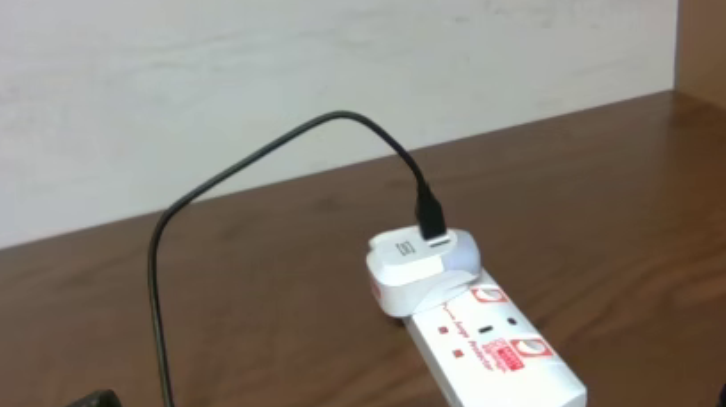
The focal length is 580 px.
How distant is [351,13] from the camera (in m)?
0.571

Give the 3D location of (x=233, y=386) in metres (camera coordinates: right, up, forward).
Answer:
(-0.078, -0.112, 0.355)

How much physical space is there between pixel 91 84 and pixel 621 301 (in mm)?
478

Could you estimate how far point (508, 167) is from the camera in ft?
1.879

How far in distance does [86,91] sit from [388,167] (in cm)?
29.0

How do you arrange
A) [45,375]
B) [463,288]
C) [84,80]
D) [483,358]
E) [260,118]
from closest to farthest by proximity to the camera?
1. [483,358]
2. [463,288]
3. [45,375]
4. [84,80]
5. [260,118]

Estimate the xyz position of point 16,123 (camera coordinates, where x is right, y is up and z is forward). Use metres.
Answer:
(-0.305, 0.070, 0.538)

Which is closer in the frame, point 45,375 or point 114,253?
point 45,375

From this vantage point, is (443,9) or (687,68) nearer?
(443,9)

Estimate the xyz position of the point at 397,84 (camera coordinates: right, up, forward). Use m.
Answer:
(0.038, 0.124, 0.611)

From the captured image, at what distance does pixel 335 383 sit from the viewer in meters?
0.339

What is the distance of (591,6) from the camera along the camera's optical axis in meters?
0.630

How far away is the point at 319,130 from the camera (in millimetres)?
616

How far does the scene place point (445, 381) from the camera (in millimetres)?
302

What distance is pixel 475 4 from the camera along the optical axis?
1.963ft

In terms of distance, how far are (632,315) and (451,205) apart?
8.12 inches

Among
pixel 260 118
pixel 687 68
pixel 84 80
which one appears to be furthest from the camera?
pixel 687 68

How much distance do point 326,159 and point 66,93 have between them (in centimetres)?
24.7

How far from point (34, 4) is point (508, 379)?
1.583 ft

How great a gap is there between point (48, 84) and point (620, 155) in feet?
1.742

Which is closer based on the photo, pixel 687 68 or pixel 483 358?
pixel 483 358

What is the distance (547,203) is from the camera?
49.2 cm

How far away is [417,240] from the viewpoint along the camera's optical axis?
1.223 feet
